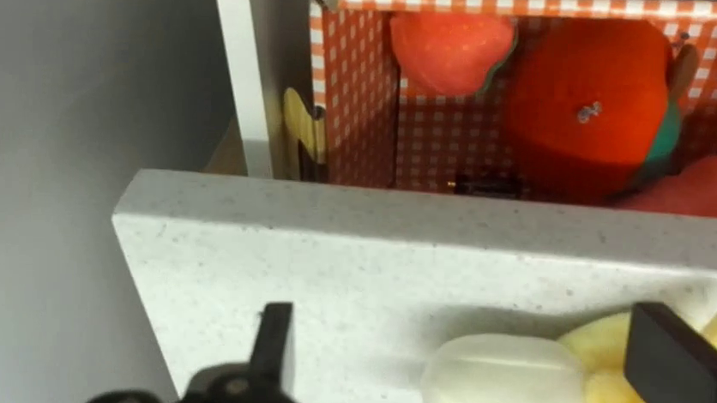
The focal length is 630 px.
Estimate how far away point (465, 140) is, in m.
0.361
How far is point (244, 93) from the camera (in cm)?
27.2
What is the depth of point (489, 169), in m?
0.374
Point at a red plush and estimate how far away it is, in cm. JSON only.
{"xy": [450, 46], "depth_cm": 27.1}
